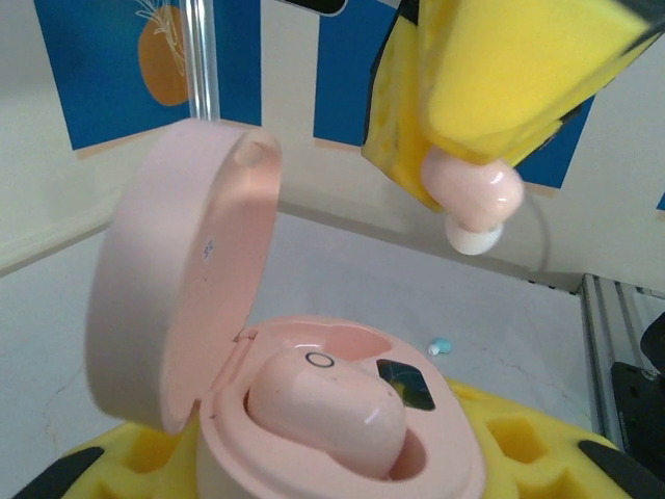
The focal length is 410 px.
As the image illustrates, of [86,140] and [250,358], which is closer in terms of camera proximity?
[250,358]

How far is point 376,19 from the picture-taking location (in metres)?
0.619

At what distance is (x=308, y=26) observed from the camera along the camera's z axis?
26.30 inches

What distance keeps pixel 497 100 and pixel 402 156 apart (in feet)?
0.075

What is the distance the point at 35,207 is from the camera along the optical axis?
1.860ft

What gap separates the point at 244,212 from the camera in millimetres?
81

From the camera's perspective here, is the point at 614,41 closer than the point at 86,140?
Yes

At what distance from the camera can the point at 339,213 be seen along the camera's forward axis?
796 mm

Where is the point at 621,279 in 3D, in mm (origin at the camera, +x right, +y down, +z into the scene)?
(448, 49, 629)

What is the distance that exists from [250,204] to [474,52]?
50 millimetres

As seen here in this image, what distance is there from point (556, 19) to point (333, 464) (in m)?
0.077

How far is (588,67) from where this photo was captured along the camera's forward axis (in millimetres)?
69

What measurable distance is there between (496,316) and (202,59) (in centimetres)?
67.1

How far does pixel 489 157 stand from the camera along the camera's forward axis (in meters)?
0.075

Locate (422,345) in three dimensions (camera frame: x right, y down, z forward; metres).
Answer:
(0.104, 0.115, 0.478)

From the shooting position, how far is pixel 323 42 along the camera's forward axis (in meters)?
0.668

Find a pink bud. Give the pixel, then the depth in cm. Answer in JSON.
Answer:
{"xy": [473, 199], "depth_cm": 7.7}

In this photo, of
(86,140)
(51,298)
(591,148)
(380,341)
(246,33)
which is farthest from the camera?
(246,33)

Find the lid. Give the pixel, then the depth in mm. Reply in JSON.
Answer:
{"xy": [178, 282], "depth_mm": 50}
